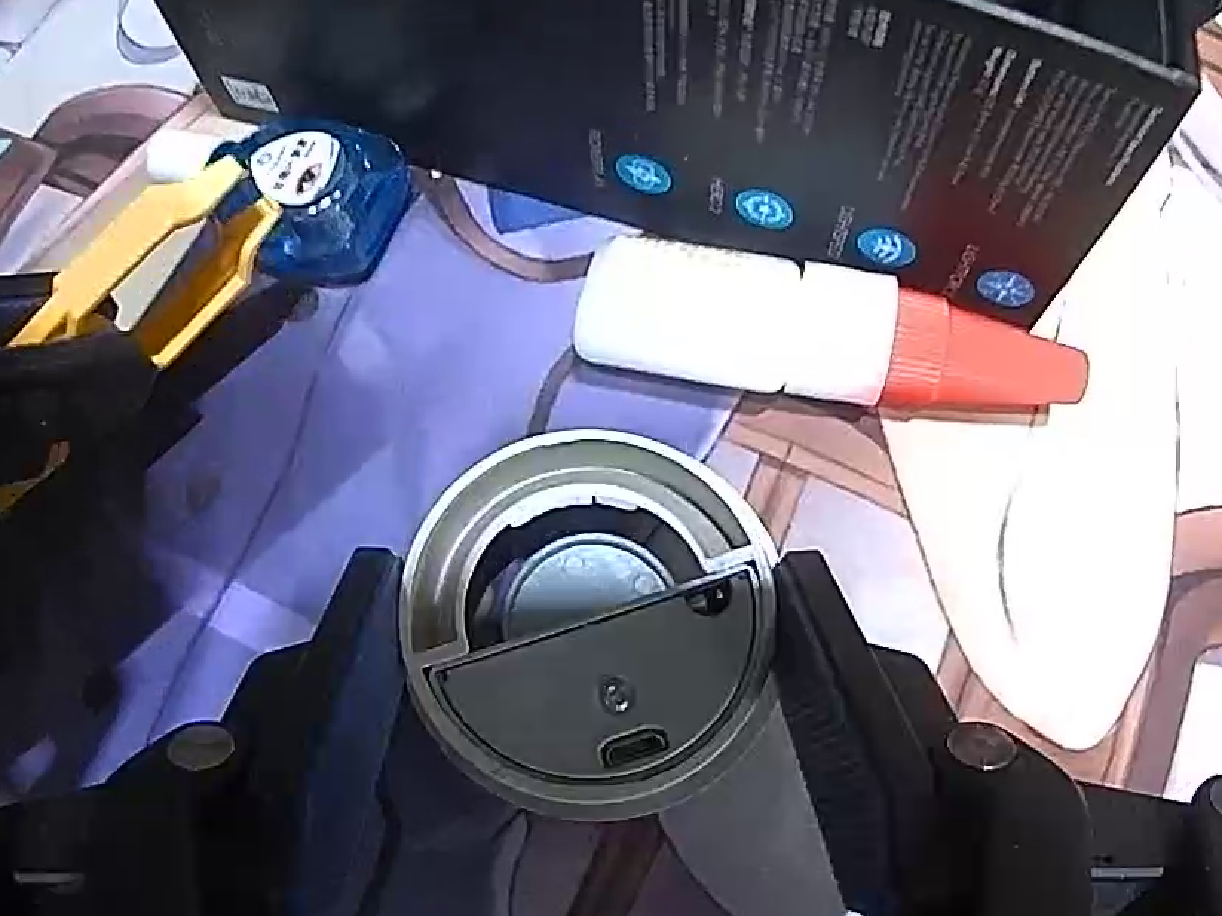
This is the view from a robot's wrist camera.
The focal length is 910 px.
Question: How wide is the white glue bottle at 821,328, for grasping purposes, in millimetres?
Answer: 21 mm

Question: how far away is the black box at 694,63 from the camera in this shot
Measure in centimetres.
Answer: 12.3 cm

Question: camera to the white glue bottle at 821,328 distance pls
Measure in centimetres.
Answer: 13.8 cm

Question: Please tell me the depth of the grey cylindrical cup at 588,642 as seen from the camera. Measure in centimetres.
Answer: 11.4 cm

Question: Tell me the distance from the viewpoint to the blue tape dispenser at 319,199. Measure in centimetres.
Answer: 15.6 cm

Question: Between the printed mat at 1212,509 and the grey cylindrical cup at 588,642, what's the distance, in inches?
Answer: 4.6 in

